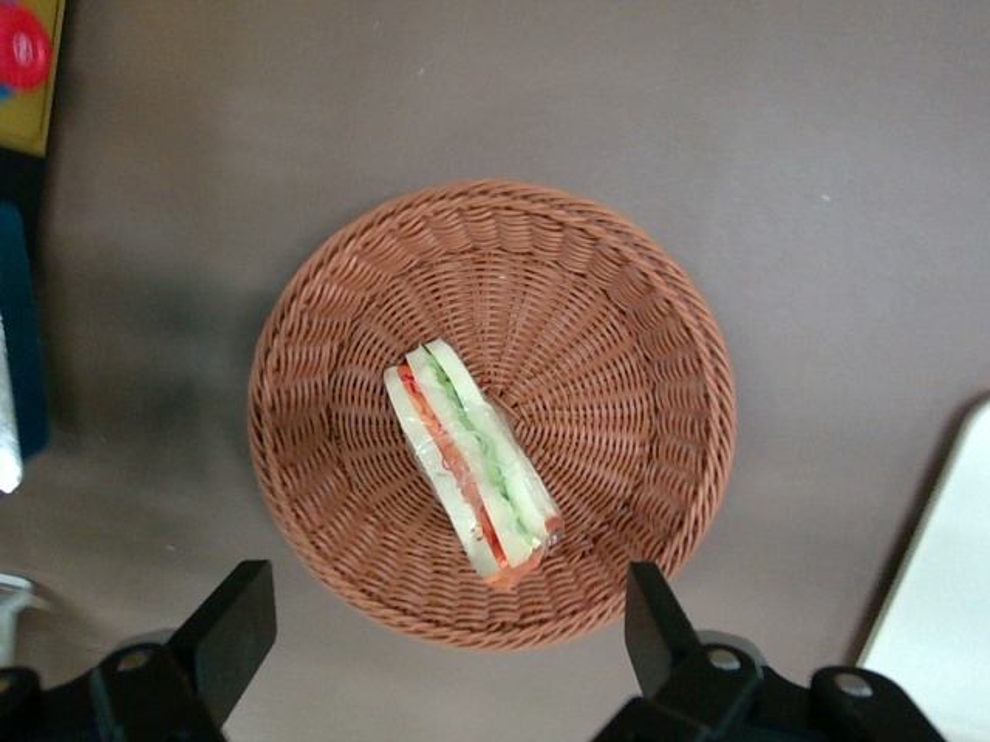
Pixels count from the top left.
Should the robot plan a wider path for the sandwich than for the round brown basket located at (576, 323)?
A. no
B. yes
A
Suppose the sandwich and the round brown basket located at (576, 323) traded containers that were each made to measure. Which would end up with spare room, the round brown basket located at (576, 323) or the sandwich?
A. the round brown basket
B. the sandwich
B
